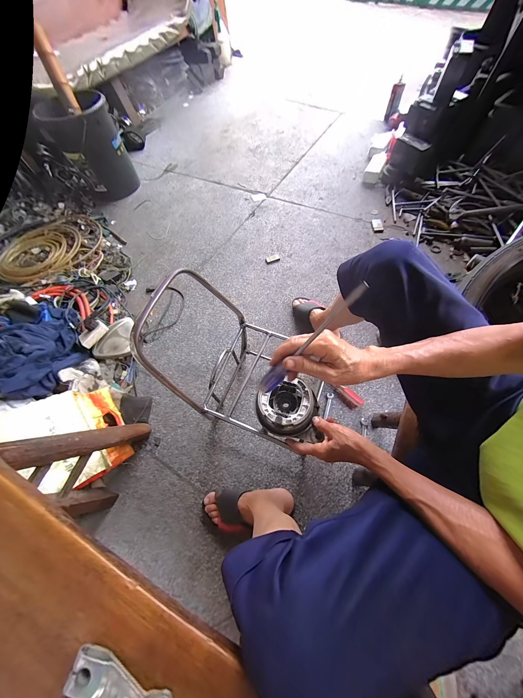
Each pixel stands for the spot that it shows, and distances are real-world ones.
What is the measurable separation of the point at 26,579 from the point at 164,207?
1439mm

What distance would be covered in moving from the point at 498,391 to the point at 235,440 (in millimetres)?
579

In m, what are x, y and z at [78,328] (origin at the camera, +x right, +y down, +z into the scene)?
(-0.628, -0.072, 0.776)

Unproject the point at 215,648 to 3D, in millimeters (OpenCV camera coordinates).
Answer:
(-43, 279, 210)

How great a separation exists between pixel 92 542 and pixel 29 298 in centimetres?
96.9

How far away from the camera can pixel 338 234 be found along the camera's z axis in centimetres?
102.8

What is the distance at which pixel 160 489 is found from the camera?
61.9cm

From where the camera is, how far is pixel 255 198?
1188 mm

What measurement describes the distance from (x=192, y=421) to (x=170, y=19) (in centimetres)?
278.0

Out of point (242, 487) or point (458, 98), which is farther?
point (458, 98)

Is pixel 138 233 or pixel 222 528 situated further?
pixel 138 233

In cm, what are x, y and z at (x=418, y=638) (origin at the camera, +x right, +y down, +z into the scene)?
(14.1, 26.0, 20.3)

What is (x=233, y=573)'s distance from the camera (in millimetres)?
258

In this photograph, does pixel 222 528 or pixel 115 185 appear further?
pixel 115 185

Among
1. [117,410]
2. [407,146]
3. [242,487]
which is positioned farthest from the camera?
[407,146]

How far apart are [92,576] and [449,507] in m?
0.42

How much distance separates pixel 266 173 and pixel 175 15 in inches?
62.11

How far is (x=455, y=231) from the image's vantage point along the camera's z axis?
0.96 meters

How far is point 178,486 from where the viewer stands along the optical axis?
61.9 cm

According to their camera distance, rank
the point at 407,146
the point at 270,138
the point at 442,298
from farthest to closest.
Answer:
the point at 270,138 → the point at 407,146 → the point at 442,298

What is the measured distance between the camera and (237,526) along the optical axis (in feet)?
1.72

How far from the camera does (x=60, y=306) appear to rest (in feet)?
2.79

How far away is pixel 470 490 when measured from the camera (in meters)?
0.34
